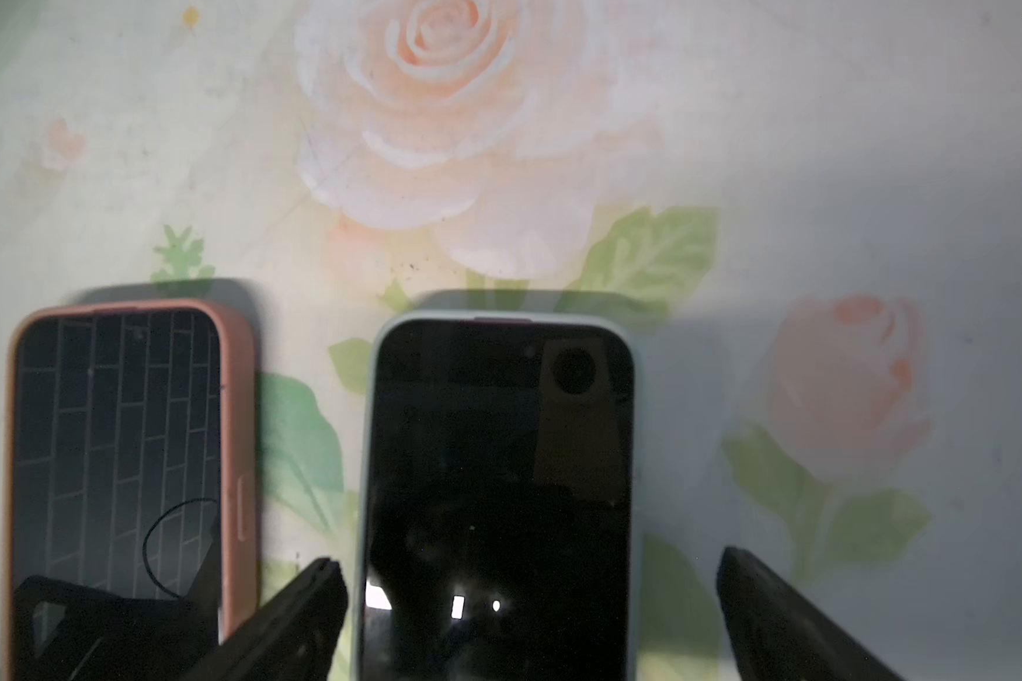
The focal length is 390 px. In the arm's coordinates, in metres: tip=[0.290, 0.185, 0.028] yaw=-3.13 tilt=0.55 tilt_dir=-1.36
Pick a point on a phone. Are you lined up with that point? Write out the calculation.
Phone: pixel (498, 566)
Spot straight below the gripper: (524, 565)
Error right in the image ≈ -0.006 m
Error up in the image ≈ -0.001 m
Image right, in the arm's axes = (cos(yaw), sin(yaw)) = (cos(-3.13), sin(-3.13)) = (-1.000, -0.012)
Image up, in the arm's axes = (-sin(yaw), cos(yaw)) = (0.012, -1.000)
Move = error right × image right + error up × image up = -0.006 × (-1.000, -0.012) + (-0.001) × (0.012, -1.000) = (0.006, 0.001) m
Target = tip + move = (0.290, 0.185) + (0.006, 0.001) = (0.296, 0.186) m
Distance to move = √(0.006² + 0.001²) = 0.006 m
Lined up (within 0.02 m)? 0.006 < 0.02, so yes
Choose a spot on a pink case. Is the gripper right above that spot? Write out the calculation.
Pink case: pixel (237, 340)
Spot straight below the gripper: (524, 565)
Error right in the image ≈ -0.085 m
Error up in the image ≈ 0.052 m
Image right, in the arm's axes = (cos(yaw), sin(yaw)) = (cos(-3.13), sin(-3.13)) = (-1.000, -0.012)
Image up, in the arm's axes = (-sin(yaw), cos(yaw)) = (0.012, -1.000)
Move = error right × image right + error up × image up = -0.085 × (-1.000, -0.012) + 0.052 × (0.012, -1.000) = (0.086, -0.051) m
Target = tip + move = (0.290, 0.185) + (0.086, -0.051) = (0.376, 0.134) m
Distance to move = √(0.086² + (-0.051)²) = 0.100 m
Lined up (within 0.02 m)? 0.100 ≥ 0.02, so no
